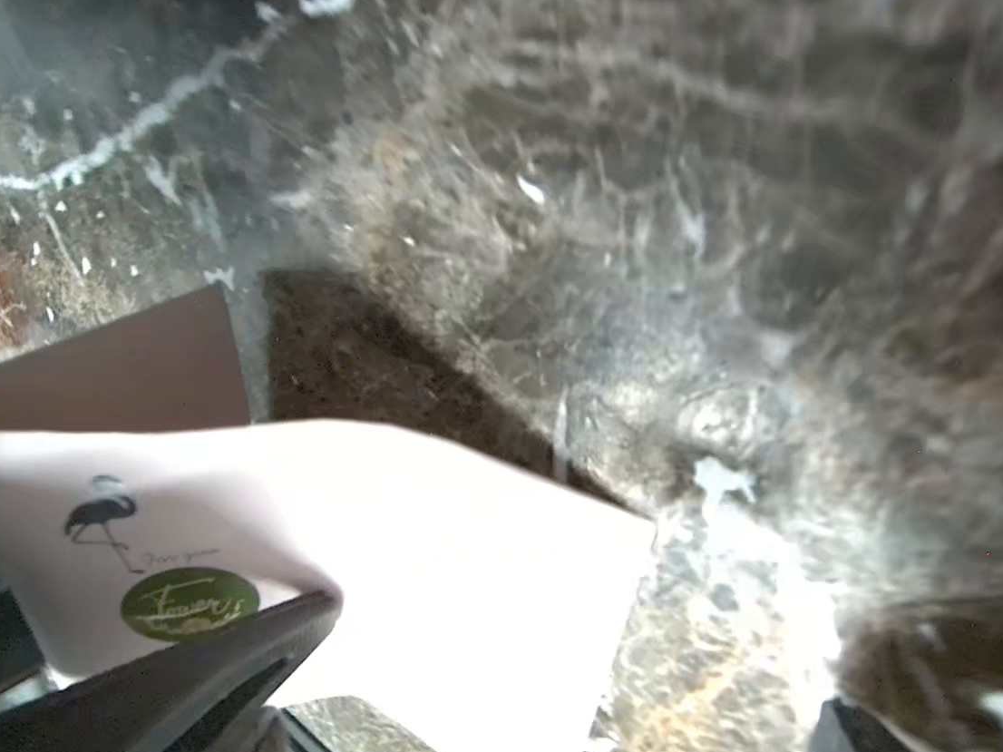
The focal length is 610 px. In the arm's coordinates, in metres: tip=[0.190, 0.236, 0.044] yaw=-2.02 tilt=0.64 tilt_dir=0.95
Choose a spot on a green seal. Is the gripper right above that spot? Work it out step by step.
Green seal: pixel (209, 602)
Going straight down, the gripper lands at: (656, 600)
Offset right in the image ~ -0.094 m
Offset up in the image ~ -0.017 m
Image right, in the arm's axes = (cos(yaw), sin(yaw)) = (cos(-2.02), sin(-2.02)) = (-0.434, -0.901)
Image up, in the arm's axes = (-sin(yaw), cos(yaw)) = (0.901, -0.434)
Move = offset right * image right + offset up * image up = -0.094 * (-0.434, -0.901) + (-0.017) * (0.901, -0.434) = (0.025, 0.092) m
Target = tip + move = (0.190, 0.236) + (0.025, 0.092) = (0.215, 0.328) m
Distance to move = sqrt(0.025**2 + 0.092**2) = 0.095 m
Lined up (within 0.02 m)? 0.095 >= 0.02, so no
